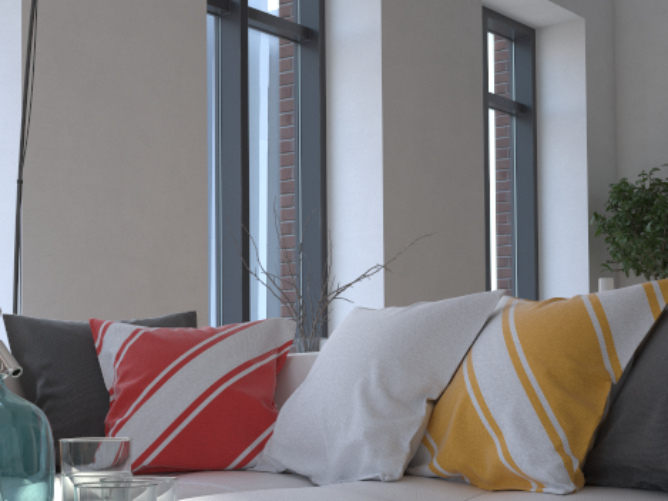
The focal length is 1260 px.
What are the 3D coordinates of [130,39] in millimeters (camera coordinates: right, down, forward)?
(-797, -825, 4967)

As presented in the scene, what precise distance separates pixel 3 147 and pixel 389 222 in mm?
2360

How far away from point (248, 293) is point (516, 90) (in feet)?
10.7

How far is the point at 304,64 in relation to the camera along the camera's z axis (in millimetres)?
6625

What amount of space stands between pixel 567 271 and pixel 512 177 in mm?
713

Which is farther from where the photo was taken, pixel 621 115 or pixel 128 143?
pixel 621 115

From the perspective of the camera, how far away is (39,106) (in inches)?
179

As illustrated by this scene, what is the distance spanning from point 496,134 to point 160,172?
370cm

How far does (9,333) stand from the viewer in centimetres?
325

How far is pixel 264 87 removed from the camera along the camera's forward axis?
638 cm

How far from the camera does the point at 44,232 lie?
452 cm

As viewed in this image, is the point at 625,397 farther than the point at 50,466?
Yes

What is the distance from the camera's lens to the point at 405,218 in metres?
6.48

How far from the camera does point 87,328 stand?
323 centimetres

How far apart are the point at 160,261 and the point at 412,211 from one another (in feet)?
6.22

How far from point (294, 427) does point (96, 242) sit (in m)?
2.12

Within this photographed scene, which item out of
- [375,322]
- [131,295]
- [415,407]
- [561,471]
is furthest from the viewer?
[131,295]

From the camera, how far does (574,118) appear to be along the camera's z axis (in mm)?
8316

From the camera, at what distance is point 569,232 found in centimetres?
826

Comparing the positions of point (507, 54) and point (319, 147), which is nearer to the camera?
point (319, 147)

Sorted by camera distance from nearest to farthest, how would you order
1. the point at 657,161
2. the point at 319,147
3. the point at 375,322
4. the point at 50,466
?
the point at 50,466 < the point at 375,322 < the point at 319,147 < the point at 657,161

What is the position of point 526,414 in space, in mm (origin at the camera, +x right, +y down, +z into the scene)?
(359, 309, 2399)

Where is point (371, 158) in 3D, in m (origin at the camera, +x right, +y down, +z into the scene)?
(0.18, -0.45, 6.39)
